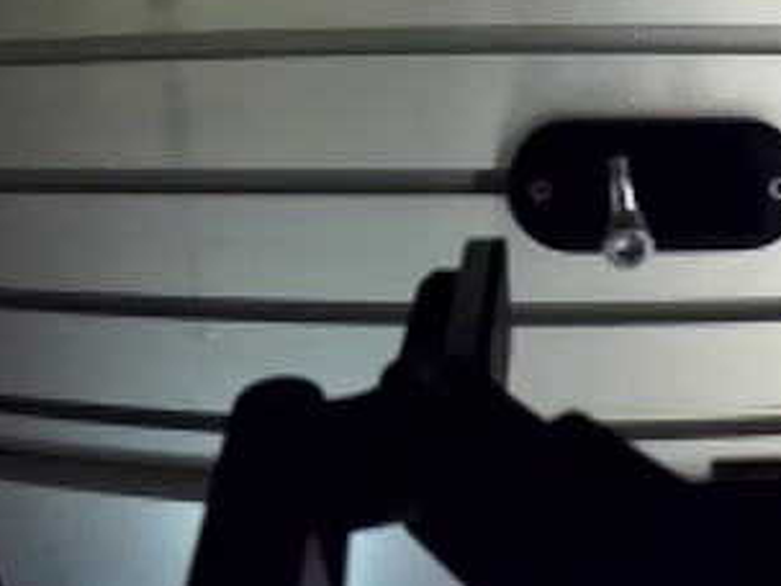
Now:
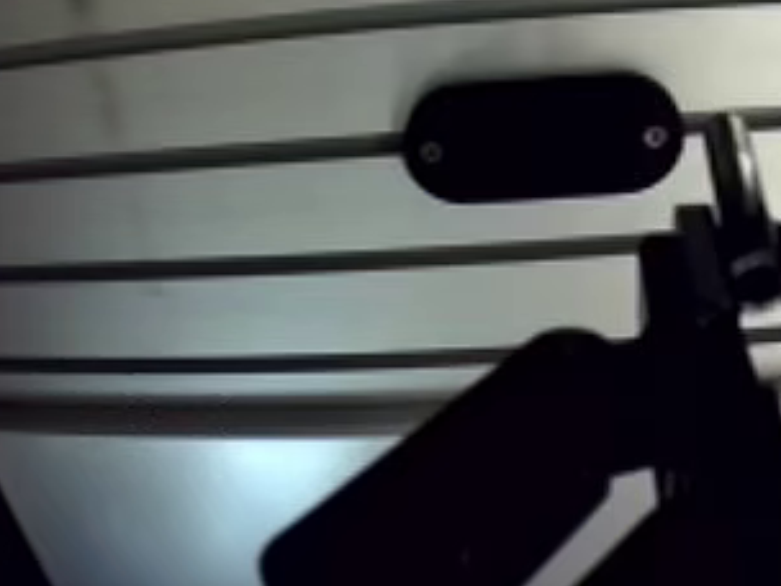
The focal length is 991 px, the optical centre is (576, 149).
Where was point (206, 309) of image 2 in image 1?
[255, 359]
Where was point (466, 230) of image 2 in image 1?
[565, 284]
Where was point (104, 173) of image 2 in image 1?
[158, 193]
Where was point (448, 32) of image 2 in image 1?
[566, 61]
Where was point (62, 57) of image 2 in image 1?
[129, 58]
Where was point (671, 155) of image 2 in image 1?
out of view
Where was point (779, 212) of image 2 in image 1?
out of view
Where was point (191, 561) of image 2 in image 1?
out of view
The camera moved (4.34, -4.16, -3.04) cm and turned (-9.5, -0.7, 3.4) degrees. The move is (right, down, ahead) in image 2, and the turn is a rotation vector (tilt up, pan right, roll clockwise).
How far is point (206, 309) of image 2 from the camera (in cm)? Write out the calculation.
Same point in image 1: (255, 359)
Lens distortion: too large to triangulate
Depth by eye ≈ 40.0 cm
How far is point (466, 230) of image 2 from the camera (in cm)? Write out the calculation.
Same point in image 1: (565, 284)
Lens distortion: small
With the camera's turn undone = (565, 284) rotated by (9.5, 0.7, -3.4) degrees = (580, 119)
Shift in x = 580 - 466 = 114 px
Pixels from centre = 580 - 576 = 4 px
Depth = (focal length × move right - pixels from centre × move ahead) / shift = (991 × 4.34 - 4 × (-3.04)) / 114 = (4300.94 - (-12.16)) / 114 = 4313.1 / 114 = 37.8 cm
